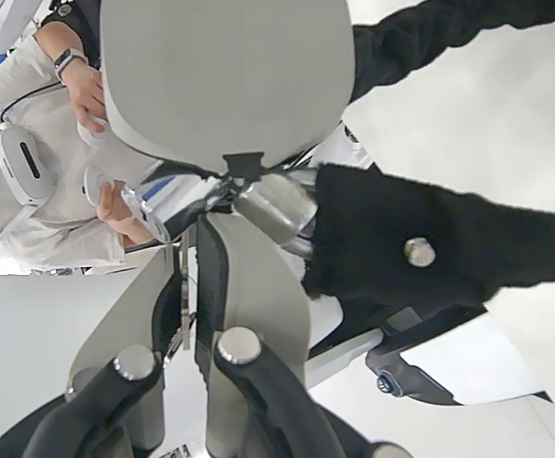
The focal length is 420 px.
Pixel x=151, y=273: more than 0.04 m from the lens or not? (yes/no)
Yes.
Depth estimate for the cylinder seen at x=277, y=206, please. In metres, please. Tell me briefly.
Looks like 0.101 m.
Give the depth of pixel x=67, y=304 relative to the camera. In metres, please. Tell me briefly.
0.361 m or so.
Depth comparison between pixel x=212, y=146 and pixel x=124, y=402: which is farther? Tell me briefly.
The farther one is pixel x=212, y=146.
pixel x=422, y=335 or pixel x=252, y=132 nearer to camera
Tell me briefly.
Pixel x=252, y=132 sits closer.
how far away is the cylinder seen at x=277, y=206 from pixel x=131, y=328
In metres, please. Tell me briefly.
Roughly 0.044 m in a straight line.
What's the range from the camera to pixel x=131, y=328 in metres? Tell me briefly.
Close to 0.090 m.
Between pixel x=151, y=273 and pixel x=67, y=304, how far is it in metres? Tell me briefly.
About 0.306 m, straight-line.
